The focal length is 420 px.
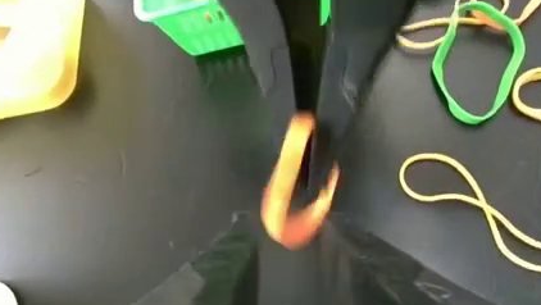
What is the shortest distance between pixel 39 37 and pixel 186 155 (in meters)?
0.110

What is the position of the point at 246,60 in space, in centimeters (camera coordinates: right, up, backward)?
(-1.5, 5.7, -26.1)

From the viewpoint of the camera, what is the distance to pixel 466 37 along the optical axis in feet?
0.793

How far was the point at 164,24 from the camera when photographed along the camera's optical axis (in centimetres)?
22.2

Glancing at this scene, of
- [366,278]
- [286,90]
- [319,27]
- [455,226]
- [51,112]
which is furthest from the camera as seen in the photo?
[51,112]

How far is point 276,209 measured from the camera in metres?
0.135

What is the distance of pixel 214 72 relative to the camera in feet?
0.861

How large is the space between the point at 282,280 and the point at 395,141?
0.308ft

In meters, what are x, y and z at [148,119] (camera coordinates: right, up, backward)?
(-0.077, 0.020, -0.257)

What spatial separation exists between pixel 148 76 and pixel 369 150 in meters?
0.149

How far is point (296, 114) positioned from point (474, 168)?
0.127m

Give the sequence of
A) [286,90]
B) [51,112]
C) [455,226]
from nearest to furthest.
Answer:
1. [286,90]
2. [455,226]
3. [51,112]

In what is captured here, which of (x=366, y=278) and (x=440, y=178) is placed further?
(x=440, y=178)

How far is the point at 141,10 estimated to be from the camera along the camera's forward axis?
0.703 ft

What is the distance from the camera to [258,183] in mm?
229

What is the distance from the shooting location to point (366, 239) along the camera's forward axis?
0.090 metres

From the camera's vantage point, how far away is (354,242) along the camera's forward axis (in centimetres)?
8.6

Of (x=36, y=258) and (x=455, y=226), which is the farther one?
(x=36, y=258)

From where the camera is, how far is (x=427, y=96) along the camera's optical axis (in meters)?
0.232

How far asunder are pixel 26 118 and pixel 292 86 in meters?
0.228

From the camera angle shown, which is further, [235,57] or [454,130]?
[235,57]

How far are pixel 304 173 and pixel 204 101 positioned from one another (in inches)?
5.17

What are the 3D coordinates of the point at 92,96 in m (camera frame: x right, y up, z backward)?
(-0.119, 0.037, -0.272)
